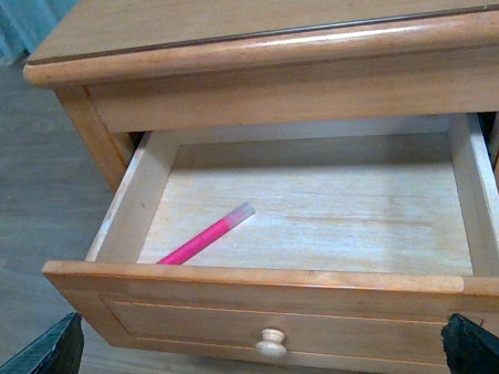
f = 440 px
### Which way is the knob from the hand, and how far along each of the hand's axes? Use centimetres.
Right by 3.1 cm, down by 18.2 cm, forward by 17.1 cm.

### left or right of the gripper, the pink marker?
Left.

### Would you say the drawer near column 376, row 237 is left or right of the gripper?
Right.

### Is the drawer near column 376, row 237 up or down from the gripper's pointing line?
Down.

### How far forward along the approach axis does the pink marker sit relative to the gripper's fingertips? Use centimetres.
32.3 cm.

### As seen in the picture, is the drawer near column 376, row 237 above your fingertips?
Yes.

